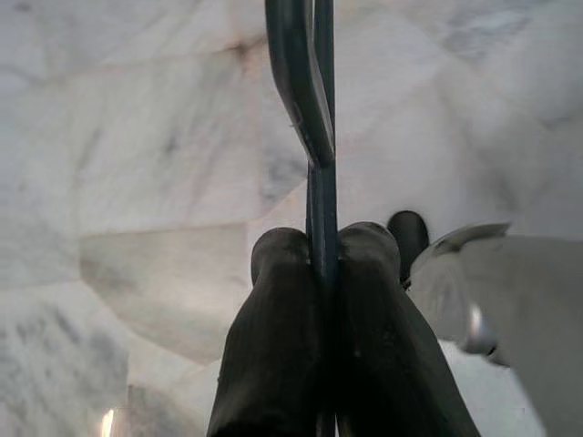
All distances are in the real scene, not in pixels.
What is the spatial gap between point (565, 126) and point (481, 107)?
12.9 cm

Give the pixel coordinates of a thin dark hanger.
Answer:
(310,110)

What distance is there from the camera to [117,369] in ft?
2.30

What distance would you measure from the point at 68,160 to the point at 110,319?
12.51 inches

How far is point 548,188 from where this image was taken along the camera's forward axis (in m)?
0.58

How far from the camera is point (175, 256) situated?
67.8cm

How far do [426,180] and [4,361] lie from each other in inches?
35.01

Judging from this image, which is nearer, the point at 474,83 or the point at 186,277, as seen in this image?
the point at 474,83

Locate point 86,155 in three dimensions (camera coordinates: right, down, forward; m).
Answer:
(-0.404, -0.132, 0.702)

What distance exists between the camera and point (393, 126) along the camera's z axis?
2.005 ft

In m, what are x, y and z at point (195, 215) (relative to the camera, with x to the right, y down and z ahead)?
(-0.183, -0.015, 0.669)

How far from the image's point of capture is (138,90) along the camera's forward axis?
0.68m

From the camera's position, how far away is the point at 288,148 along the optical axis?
63.8 centimetres

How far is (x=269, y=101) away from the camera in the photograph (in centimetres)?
64.1

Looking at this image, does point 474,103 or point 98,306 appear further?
point 98,306

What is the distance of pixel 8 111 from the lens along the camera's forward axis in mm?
742

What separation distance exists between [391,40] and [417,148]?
0.608ft
